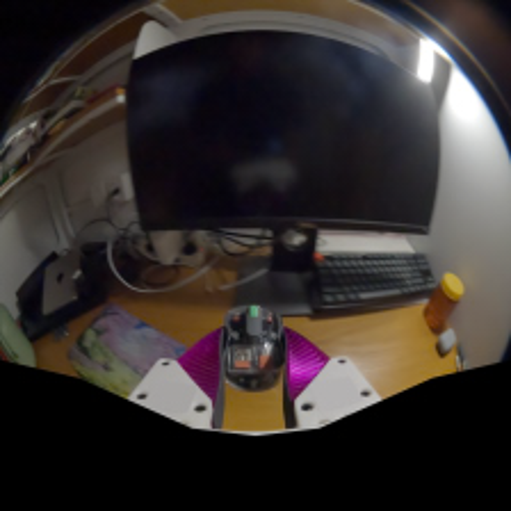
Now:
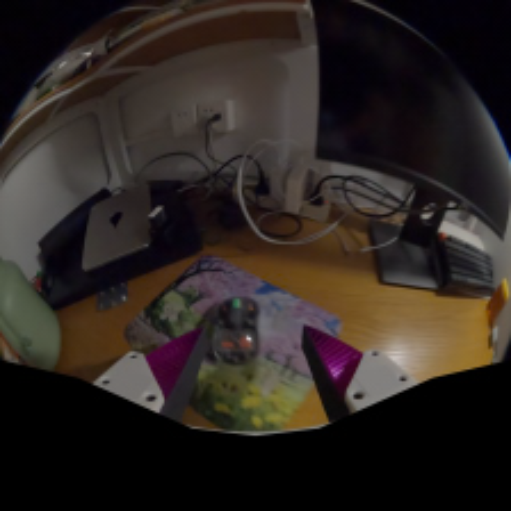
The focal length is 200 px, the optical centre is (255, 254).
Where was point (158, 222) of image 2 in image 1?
[79, 282]
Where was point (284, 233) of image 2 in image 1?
[163, 282]
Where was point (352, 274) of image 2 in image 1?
[208, 311]
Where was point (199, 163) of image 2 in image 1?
[113, 227]
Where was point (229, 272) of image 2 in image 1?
[121, 315]
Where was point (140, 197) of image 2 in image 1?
[74, 260]
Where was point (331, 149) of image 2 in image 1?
[148, 222]
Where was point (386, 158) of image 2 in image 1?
[188, 216]
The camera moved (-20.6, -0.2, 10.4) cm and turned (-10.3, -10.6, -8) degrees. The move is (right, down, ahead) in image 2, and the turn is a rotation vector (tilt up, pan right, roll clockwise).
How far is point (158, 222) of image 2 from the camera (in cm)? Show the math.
Same point in image 1: (79, 282)
Lens distortion: too large to triangulate
Depth by eye ≈ 32.1 cm
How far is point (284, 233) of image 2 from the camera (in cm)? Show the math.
Same point in image 1: (163, 282)
Lens distortion: too large to triangulate
Depth by eye ≈ 40.6 cm
